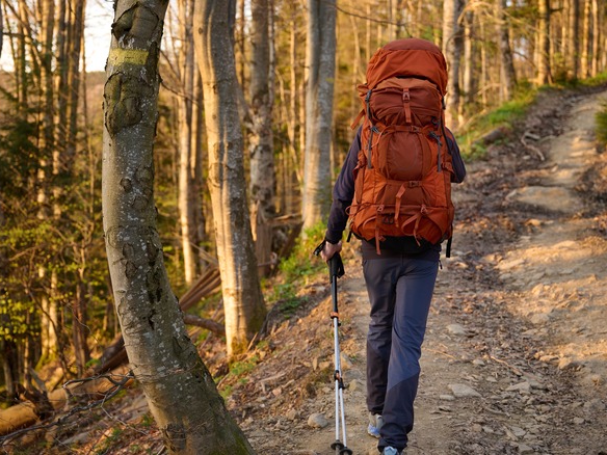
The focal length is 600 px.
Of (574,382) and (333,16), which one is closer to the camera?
(574,382)

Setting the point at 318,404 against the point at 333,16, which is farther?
the point at 333,16

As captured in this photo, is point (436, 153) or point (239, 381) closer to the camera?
point (436, 153)

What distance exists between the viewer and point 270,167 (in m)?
11.6

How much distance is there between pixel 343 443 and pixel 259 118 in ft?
27.9

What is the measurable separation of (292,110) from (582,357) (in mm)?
21803

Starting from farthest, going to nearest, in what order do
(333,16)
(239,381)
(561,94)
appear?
1. (561,94)
2. (333,16)
3. (239,381)

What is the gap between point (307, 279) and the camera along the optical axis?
851 cm

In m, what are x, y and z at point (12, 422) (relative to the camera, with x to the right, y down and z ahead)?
(-4.11, 2.76, 8.54)

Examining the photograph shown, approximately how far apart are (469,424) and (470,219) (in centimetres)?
584

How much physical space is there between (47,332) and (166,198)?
30.3 feet

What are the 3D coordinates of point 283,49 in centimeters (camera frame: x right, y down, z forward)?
(-103, -912, 3063)

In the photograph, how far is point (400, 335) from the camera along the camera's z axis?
345cm

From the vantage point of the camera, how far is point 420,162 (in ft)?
10.8

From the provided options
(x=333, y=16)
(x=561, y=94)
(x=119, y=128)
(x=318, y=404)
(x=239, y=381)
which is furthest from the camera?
(x=561, y=94)

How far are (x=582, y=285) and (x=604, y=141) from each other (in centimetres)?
717

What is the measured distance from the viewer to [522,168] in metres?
12.7

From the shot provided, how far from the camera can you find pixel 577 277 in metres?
6.99

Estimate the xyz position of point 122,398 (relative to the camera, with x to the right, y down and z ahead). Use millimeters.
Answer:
(-2544, 2400, 8449)

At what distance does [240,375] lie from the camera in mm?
6162

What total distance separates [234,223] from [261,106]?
5.36 metres

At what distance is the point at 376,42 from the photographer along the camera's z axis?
33177mm

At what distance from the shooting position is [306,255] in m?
9.48
